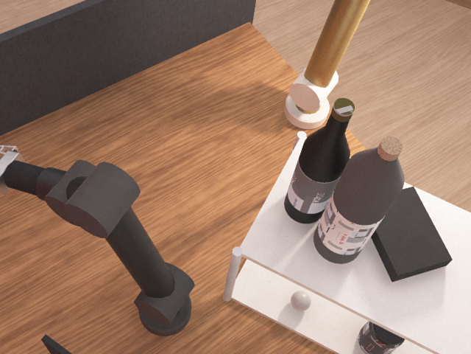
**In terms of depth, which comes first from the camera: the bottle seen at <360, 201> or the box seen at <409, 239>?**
The bottle.

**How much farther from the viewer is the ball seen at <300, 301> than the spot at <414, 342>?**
About 0.208 metres.

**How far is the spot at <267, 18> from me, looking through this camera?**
About 2.515 metres.

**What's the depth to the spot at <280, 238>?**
About 1.072 metres.

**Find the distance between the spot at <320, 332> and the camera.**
About 1.224 metres.

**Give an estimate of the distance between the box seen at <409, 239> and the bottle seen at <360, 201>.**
About 0.239 metres.

